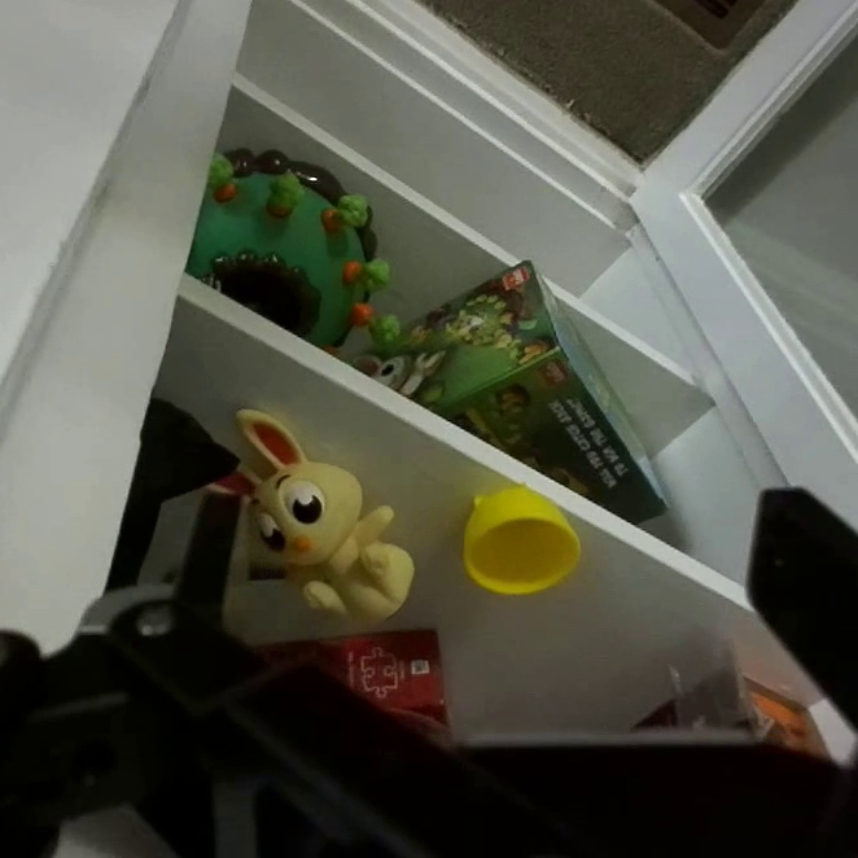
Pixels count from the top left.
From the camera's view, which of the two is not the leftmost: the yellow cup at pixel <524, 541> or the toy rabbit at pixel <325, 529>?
the yellow cup
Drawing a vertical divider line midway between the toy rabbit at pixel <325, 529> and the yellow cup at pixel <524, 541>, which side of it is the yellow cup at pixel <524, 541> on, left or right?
right
